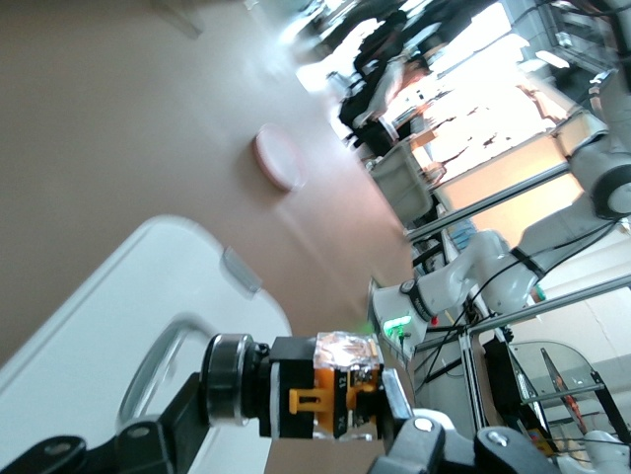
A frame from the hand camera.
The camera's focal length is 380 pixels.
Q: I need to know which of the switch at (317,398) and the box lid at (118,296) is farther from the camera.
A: The box lid
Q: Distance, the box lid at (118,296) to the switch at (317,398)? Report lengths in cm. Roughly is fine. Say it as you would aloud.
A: Twenty-six centimetres
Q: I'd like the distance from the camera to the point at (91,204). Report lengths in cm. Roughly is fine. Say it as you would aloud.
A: Fifty-one centimetres
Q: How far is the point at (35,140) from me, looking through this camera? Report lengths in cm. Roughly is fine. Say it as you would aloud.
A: Forty-nine centimetres
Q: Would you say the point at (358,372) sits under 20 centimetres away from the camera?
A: Yes
